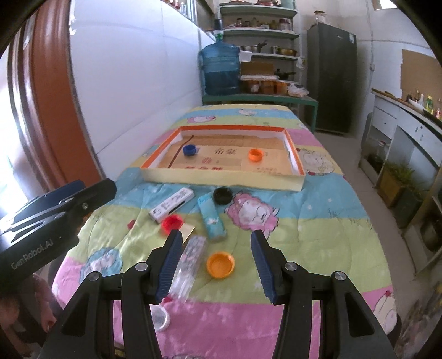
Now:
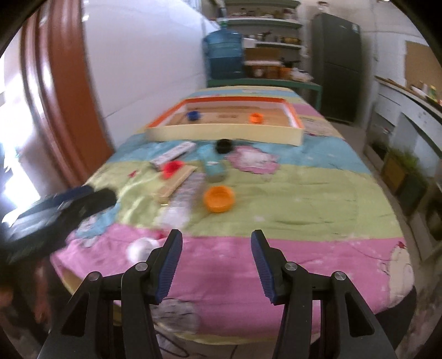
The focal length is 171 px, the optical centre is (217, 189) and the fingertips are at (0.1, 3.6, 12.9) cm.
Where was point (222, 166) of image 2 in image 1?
[221, 226]
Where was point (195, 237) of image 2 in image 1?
[200, 302]
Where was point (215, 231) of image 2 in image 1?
[219, 297]
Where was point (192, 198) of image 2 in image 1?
[195, 266]
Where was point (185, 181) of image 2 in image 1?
[186, 246]
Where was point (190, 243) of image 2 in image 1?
[195, 308]
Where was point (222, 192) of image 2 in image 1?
[223, 258]
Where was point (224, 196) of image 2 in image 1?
[225, 262]
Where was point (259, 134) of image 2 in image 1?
[259, 181]
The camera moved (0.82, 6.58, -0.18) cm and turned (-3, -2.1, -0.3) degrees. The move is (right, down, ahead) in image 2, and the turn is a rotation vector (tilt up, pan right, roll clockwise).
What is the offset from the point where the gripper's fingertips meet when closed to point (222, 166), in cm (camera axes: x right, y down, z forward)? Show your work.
Same point in image 1: (221, 226)
Lens distortion: small
Without the rotation = (221, 226) rotated by (3, 2.1, 0.3) degrees = (227, 217)
Parallax in y = 217 - 166 = 51 px
Pixels from centre = 217 - 189 = 28 px
Depth = (focal length × move down - pixels from centre × move ahead) / parallax = (171 × 6.58 - 28 × (-0.18)) / 51 = (1125.18 - (-5.04)) / 51 = 1130.22 / 51 = 22.2 cm
Right of the camera = (x - centre x) × depth / focal length = (222 - 217) × 22.2 / 171 = 0.6 cm
Down from the camera = (y - centre y) × depth / focal length = (166 - 189) × 22.2 / 171 = -3.0 cm
From the fingertips = (right, down, depth) - fingertips = (0.6, -3.0, 22.2) - (0.1, 3.6, 12.9) = (0.5, -6.6, 9.3) cm
Between the fingers? no
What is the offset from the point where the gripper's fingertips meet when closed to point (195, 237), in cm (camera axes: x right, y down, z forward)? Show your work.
Same point in image 1: (200, 302)
Lens distortion: too large to triangulate
Depth by eye ≈ 15.9 cm
Right of the camera ≈ -2.1 cm
Down from the camera ≈ 4.7 cm
From the fingertips = (right, down, depth) - fingertips = (-2.1, 4.7, 15.9) - (0.1, 3.6, 12.9) = (-2.2, 1.1, 3.0) cm
Between the fingers? no
